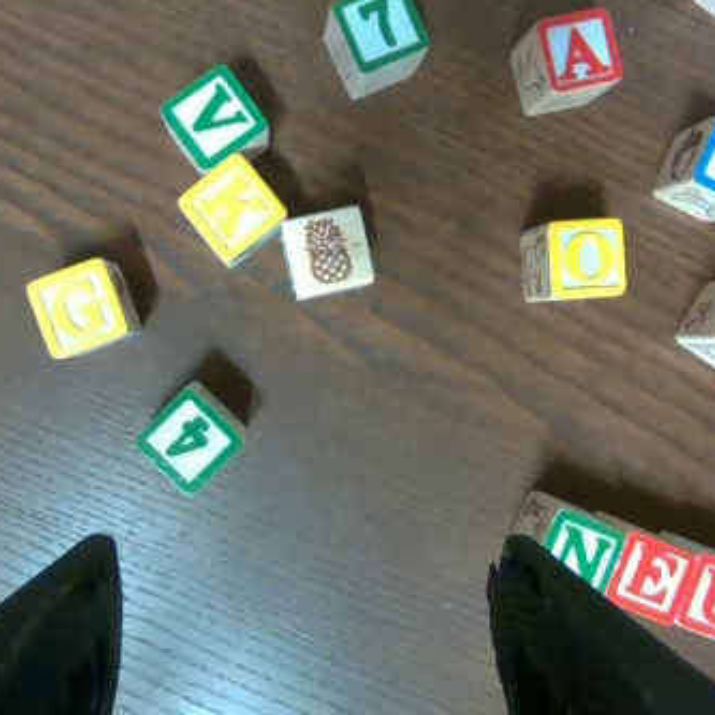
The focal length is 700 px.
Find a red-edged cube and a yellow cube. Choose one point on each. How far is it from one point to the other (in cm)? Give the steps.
Red-edged cube: pixel (565, 59), depth ≈ 26.5 cm
Yellow cube: pixel (237, 213), depth ≈ 25.9 cm
Offset across the image ≈ 13.9 cm
Depth offset = 26.5 − 25.9 = 0.6 cm
Total distance = √(offset across the image² + depth offset²) = √(13.9² + 0.6²) = 13.9 cm
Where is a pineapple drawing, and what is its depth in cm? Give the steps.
Position in the image: (327, 245)
Edge pixels: (322, 220), (334, 281)
Span in pixels = √((334 − 322)² + (281 − 220)²) = 62 px
Real span ≈ 2.3 cm
Depth = focal length × real span / span in pixels = 700 × 2.3 / 62 = 26.0 cm
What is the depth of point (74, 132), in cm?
28.5
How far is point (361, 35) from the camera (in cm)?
26.1
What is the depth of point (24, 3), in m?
0.28
